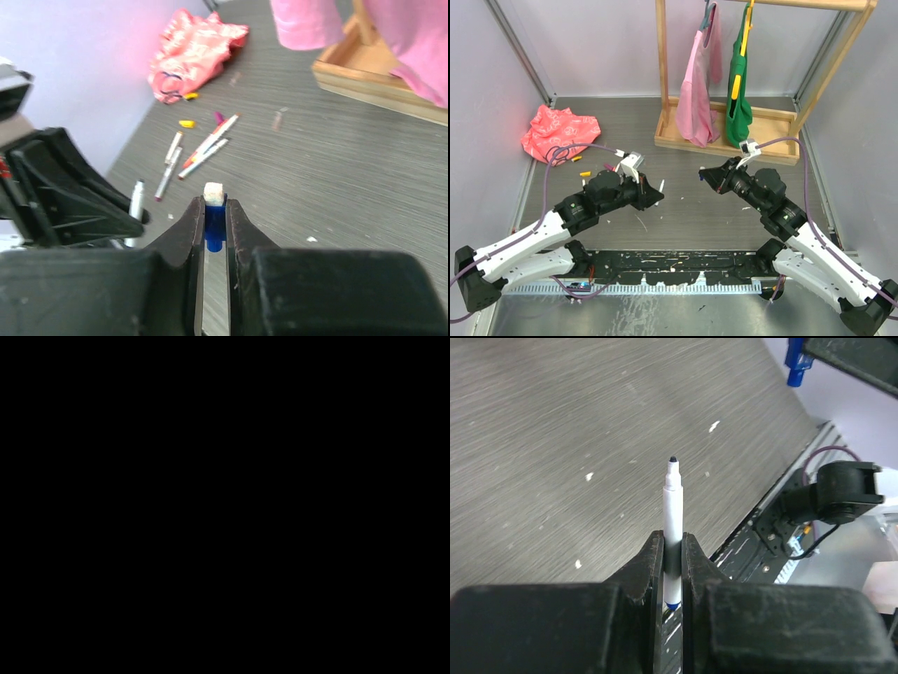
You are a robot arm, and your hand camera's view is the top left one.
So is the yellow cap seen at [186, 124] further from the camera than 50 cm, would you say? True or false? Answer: True.
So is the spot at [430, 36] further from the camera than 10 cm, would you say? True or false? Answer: True.
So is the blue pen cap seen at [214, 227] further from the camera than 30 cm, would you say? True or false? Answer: False.
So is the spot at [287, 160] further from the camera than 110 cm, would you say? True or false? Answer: False.
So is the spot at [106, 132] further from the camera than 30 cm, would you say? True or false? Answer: True.
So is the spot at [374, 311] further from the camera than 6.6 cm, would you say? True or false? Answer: False.
